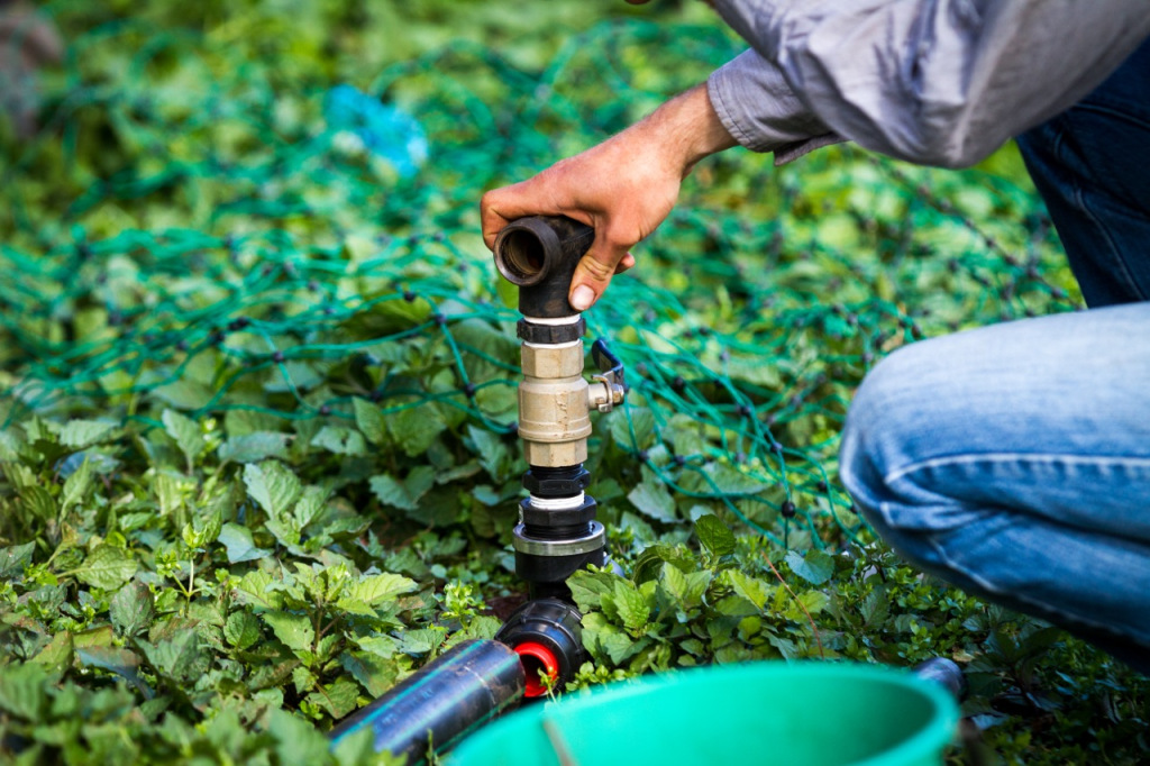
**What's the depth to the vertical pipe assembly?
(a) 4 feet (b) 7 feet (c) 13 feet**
(a) 4 feet

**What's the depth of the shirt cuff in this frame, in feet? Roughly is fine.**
4 feet.

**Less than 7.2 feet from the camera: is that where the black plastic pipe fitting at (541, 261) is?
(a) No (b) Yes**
(b) Yes

